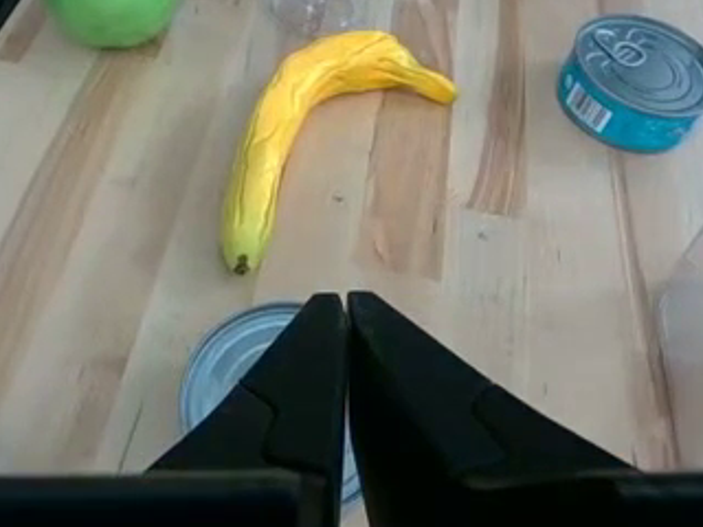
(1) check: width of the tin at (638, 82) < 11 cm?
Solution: Yes.
